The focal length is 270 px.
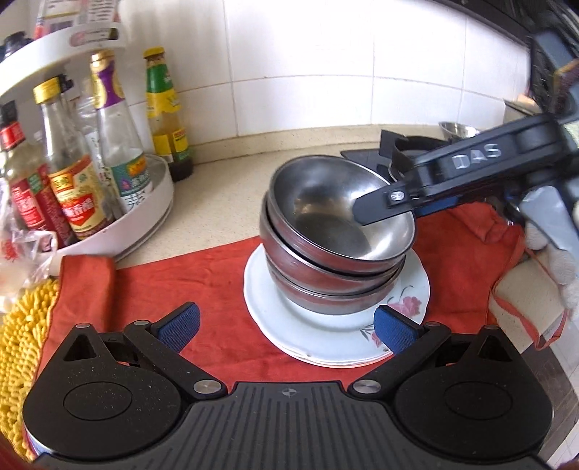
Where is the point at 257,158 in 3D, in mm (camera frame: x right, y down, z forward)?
(-65, -181, 554)

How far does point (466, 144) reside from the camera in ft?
0.289

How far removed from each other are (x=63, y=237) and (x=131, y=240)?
10.4 centimetres

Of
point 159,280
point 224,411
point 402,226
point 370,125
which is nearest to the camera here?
point 224,411

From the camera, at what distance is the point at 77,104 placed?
28.2 cm

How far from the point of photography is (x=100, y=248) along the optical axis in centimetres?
29.1

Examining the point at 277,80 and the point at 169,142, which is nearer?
the point at 169,142

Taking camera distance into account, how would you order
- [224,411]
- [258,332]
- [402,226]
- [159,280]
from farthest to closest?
[159,280] > [258,332] > [402,226] > [224,411]

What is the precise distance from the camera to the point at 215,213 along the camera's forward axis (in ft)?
1.324

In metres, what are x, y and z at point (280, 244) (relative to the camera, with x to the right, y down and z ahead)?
(-0.005, 0.000, 0.171)

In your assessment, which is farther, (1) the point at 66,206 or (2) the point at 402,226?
(1) the point at 66,206

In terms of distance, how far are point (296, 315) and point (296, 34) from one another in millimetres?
537

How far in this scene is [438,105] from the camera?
1.994 ft

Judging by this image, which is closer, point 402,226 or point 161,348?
point 161,348

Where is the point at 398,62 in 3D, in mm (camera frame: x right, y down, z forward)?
(270, -443, 512)

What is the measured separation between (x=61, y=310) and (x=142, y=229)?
6.39 inches

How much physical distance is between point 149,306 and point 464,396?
29.6cm

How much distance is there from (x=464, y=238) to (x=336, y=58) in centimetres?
45.7

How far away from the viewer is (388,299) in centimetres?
23.4

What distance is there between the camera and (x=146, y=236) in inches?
13.91

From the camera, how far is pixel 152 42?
36.9 centimetres

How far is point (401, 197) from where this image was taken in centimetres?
13.9

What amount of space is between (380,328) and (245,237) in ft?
0.848
